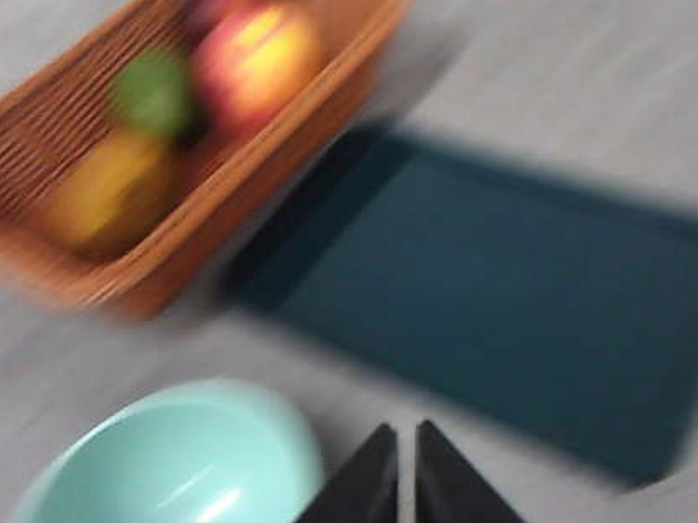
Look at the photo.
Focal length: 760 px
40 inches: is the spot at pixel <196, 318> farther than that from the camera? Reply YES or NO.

NO

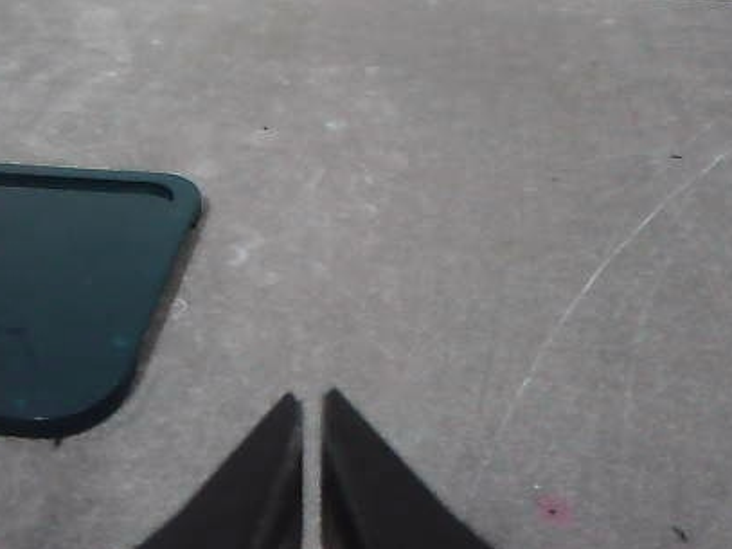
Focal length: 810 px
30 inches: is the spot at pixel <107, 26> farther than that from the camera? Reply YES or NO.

NO

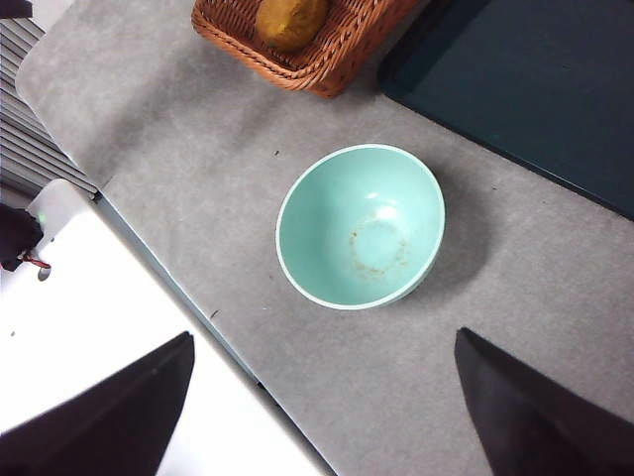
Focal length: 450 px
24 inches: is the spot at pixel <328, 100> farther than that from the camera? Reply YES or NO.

NO

